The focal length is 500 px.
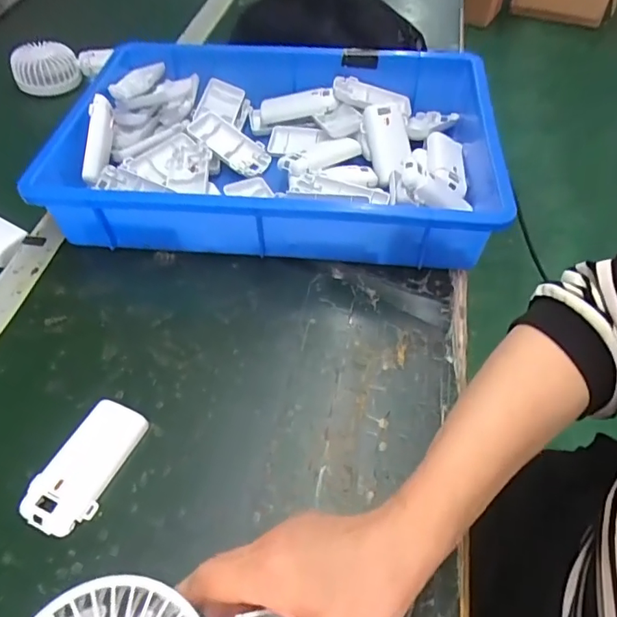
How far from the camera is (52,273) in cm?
49.1

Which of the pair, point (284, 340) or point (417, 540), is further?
point (284, 340)

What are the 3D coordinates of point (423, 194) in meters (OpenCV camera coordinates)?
(0.104, -0.103, 0.455)

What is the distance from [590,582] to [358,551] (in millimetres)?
139

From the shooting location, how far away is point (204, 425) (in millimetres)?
385

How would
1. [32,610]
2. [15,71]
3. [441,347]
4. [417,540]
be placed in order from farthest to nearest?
[15,71] → [441,347] → [32,610] → [417,540]

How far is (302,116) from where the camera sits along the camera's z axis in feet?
1.982

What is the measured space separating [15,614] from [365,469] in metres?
0.239

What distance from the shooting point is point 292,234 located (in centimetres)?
45.4

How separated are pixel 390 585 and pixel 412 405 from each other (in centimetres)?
17.8

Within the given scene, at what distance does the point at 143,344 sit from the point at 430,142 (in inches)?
14.50

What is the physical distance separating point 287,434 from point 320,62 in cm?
45.2

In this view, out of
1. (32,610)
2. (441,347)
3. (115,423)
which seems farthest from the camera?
(441,347)

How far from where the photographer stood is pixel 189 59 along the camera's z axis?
63.0 cm

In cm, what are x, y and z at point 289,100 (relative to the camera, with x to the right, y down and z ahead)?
(-2.4, -25.7, 61.9)

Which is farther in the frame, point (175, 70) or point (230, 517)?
point (175, 70)

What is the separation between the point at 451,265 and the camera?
469 mm

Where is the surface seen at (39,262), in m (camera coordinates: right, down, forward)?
(-0.266, -0.045, 0.496)

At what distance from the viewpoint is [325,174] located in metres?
0.521

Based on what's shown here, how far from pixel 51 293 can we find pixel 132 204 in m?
0.125

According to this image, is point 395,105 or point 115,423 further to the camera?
point 395,105

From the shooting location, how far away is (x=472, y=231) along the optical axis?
0.420 metres

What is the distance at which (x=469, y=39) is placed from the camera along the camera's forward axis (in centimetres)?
238.4
